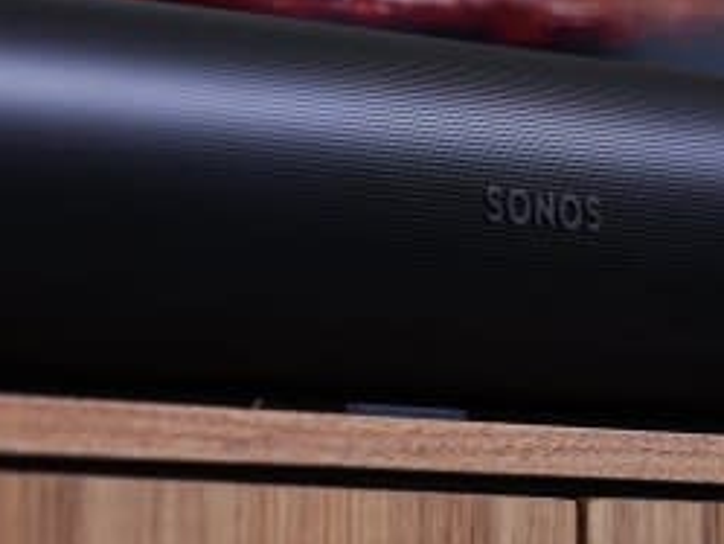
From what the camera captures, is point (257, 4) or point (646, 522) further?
point (257, 4)

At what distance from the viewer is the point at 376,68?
80 cm

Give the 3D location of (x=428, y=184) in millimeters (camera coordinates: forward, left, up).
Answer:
(793, -21, 27)

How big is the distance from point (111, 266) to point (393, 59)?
14 cm

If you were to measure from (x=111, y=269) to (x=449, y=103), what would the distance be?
0.46 ft

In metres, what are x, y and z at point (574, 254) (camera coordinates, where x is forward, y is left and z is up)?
(0.82, -0.07, 0.01)

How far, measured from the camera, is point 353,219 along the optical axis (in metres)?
0.77

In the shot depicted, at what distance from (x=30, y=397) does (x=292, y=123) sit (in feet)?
0.43

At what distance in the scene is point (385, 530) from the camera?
2.47 feet

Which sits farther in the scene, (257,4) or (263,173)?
(257,4)

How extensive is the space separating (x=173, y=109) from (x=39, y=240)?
61mm

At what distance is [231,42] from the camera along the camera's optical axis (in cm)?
78

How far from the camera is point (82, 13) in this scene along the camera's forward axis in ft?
2.46

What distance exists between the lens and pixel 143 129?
0.73 meters

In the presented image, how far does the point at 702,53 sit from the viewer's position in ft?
3.58

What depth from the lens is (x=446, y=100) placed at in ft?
2.65

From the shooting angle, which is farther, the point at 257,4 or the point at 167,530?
the point at 257,4

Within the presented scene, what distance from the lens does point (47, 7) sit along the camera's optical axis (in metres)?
0.75

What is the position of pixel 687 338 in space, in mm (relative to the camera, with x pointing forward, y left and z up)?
(849, -107, -22)

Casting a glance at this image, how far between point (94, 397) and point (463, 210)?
13 centimetres

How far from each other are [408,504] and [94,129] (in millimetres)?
146
